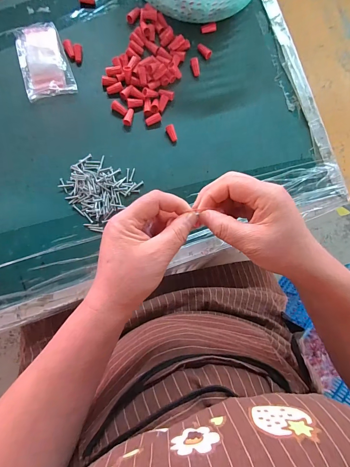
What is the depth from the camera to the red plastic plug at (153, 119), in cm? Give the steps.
Edge pixels: (145, 124), (161, 116)
Actual size parallel to the image plane ≈ 2.5 cm
Apparent size = √((161 - 145)² + (124 - 116)²) = 18 px
Focal length ≈ 280 px
Distance from the camera = focal length · actual size / apparent size = 280 · 2.5 / 18 = 38.9 cm
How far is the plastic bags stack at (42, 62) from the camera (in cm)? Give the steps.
Edge pixels: (35, 24), (53, 96)
Actual size parallel to the image plane ≈ 10.4 cm
Apparent size = √((53 - 35)² + (96 - 24)²) = 74 px
Distance from the camera = focal length · actual size / apparent size = 280 · 10.4 / 74 = 39.4 cm
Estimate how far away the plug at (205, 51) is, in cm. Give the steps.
Edge pixels: (198, 44), (210, 58)
Actual size parallel to the image plane ≈ 2.8 cm
Apparent size = √((210 - 198)² + (58 - 44)²) = 18 px
Distance from the camera = focal length · actual size / apparent size = 280 · 2.8 / 18 = 43.6 cm
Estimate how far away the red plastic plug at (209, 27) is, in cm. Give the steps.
Edge pixels: (200, 30), (216, 26)
Actual size parallel to the image plane ≈ 2.6 cm
Apparent size = √((216 - 200)² + (30 - 26)²) = 16 px
Distance from the camera = focal length · actual size / apparent size = 280 · 2.6 / 16 = 45.5 cm
